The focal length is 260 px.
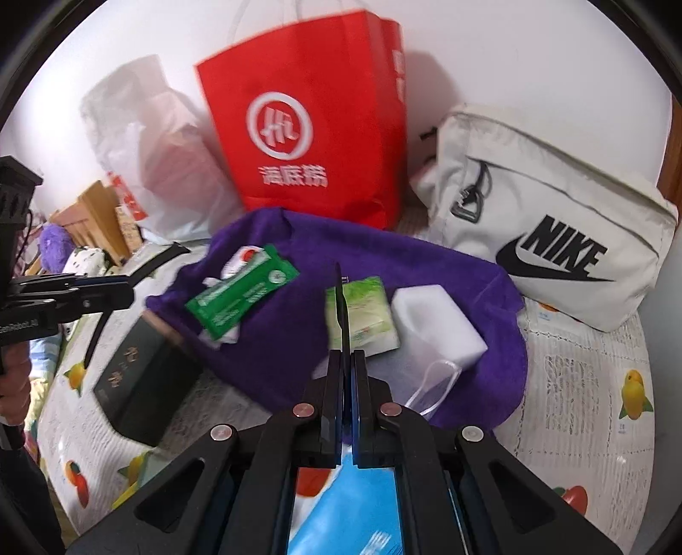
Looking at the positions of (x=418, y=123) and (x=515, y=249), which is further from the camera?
(x=418, y=123)

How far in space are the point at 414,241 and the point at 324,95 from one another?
0.18 meters

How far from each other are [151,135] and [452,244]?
1.347ft

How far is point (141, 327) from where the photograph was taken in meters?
0.20

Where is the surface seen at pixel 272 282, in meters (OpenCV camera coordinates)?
(-0.085, -0.009, 0.293)

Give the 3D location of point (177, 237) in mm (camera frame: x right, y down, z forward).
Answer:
(-273, -86, 356)

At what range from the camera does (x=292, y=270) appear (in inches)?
11.97

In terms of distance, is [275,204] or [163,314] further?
[275,204]

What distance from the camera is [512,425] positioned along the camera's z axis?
168mm

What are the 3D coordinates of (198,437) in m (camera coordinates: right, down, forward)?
(-0.140, 0.139, 0.191)

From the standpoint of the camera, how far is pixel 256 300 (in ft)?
0.91

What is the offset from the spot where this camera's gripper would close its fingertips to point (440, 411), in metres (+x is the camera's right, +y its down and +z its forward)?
(0.069, 0.053, 0.042)

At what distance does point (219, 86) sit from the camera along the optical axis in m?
0.22

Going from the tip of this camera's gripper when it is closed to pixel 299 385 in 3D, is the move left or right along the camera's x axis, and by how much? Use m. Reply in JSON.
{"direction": "left", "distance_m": 0.042}

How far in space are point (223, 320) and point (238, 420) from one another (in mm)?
106

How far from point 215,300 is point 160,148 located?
237 mm

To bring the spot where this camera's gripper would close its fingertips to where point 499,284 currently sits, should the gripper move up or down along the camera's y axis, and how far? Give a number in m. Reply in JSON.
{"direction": "up", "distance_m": 0.043}

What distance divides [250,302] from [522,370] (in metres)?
0.27

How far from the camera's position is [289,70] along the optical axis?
0.610ft

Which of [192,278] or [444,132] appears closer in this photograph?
[444,132]

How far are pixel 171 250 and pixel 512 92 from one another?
423 mm

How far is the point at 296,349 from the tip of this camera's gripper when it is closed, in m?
0.12

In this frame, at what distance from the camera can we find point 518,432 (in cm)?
16.2

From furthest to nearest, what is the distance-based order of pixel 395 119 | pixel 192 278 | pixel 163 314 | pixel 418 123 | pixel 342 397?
1. pixel 418 123
2. pixel 192 278
3. pixel 395 119
4. pixel 163 314
5. pixel 342 397

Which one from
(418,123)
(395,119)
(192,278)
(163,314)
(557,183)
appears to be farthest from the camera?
(418,123)

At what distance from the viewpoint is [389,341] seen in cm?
20.1

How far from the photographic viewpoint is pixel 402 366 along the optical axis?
0.20 m
